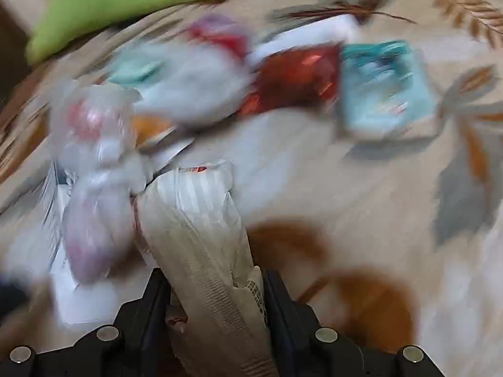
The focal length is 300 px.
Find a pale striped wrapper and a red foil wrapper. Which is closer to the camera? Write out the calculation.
Pale striped wrapper: pixel (200, 224), depth ≈ 11.8 cm
Red foil wrapper: pixel (296, 79), depth ≈ 16.3 cm
Compare the depths: 11.8 < 16.3
Closer: pale striped wrapper
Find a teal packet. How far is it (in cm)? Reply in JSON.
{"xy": [383, 89], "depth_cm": 13.9}
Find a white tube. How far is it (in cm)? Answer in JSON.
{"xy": [310, 35], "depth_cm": 18.3}
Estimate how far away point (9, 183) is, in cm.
30.3
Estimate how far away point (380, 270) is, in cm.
11.3
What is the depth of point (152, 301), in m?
0.10
